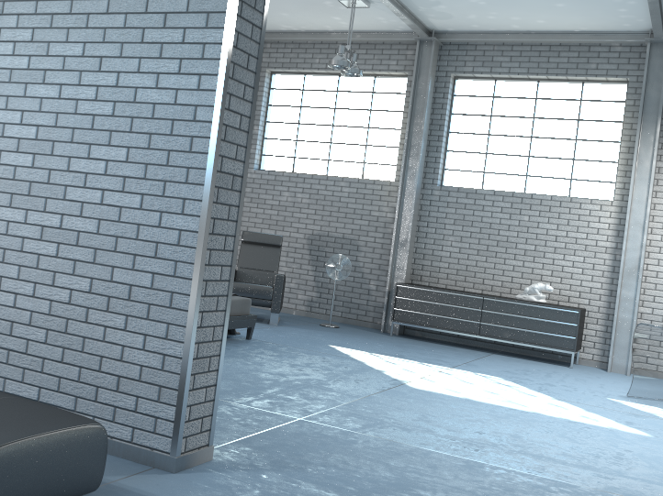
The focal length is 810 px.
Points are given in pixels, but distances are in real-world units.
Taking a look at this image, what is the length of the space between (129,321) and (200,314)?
1.20 ft

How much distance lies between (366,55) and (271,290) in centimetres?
369

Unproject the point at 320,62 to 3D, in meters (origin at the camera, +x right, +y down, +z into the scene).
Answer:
(-0.15, -2.65, 11.55)

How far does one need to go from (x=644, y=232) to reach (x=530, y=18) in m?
2.82

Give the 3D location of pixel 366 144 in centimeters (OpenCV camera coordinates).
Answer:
(49, -146, 1141)

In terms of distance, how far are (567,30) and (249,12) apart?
23.4ft

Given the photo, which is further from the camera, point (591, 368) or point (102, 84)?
point (591, 368)

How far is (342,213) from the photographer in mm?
11325

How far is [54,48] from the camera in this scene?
13.3ft

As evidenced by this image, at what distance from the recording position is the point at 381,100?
11370 millimetres

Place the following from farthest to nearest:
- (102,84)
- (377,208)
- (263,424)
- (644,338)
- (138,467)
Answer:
(377,208), (644,338), (263,424), (102,84), (138,467)

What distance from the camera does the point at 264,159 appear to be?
1208cm

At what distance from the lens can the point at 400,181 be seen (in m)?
10.7

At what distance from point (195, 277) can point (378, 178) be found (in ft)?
25.8

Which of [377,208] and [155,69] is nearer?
[155,69]

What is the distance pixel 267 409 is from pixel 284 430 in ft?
1.69

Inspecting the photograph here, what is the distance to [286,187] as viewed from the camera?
11.7m

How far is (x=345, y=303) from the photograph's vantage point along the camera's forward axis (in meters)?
11.3

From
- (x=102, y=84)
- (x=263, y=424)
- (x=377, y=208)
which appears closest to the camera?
(x=102, y=84)

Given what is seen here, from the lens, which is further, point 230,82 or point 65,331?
point 65,331

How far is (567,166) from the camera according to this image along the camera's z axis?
33.9 feet

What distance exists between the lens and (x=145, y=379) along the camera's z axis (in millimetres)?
3737

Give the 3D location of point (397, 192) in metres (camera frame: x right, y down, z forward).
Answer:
(0.88, -0.76, 11.02)
